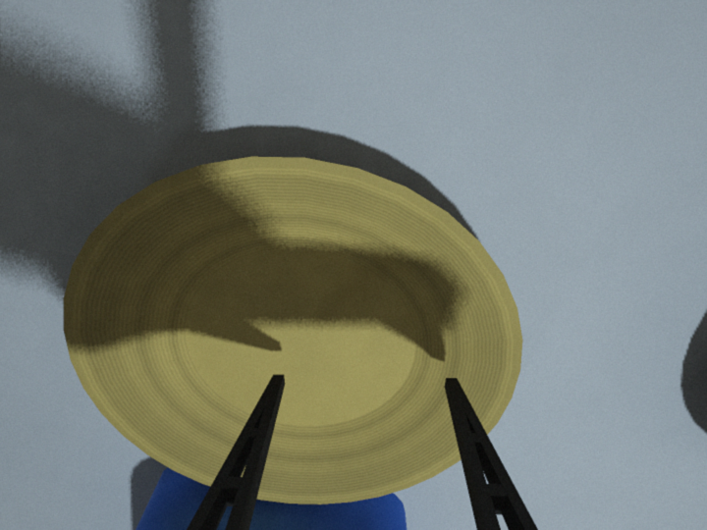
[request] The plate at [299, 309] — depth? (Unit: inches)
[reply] 5.9 inches
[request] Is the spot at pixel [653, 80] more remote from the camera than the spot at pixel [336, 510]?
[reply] No
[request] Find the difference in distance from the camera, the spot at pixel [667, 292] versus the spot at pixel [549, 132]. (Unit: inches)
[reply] 1.1 inches
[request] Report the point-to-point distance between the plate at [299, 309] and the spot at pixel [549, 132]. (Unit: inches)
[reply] 4.2 inches
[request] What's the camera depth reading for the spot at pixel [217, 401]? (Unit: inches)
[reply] 6.9 inches
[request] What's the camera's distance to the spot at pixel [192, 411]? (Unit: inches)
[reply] 6.8 inches
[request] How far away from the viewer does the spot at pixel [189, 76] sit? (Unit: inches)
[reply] 4.5 inches
